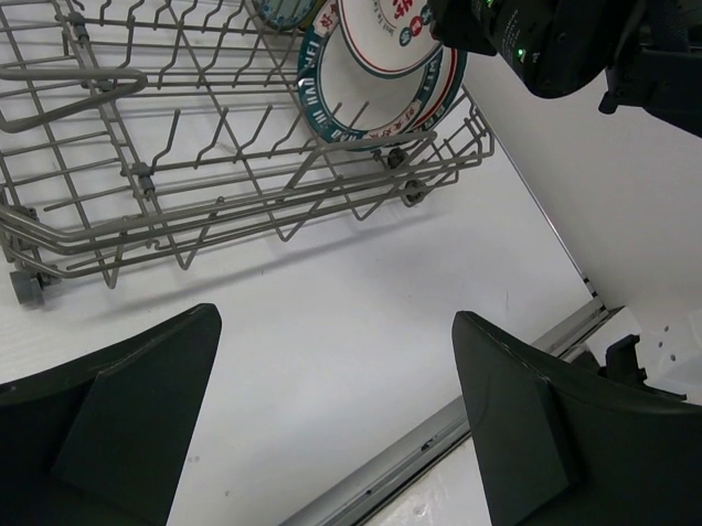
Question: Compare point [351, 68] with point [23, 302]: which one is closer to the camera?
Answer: point [23, 302]

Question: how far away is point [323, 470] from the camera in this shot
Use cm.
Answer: 40.9

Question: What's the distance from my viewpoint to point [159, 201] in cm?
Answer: 43.5

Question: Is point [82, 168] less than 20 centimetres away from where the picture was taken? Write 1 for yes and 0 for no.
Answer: 0

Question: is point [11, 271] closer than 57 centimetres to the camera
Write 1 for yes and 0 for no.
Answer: 1

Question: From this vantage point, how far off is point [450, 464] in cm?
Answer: 46.9

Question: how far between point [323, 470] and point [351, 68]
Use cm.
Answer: 45.5

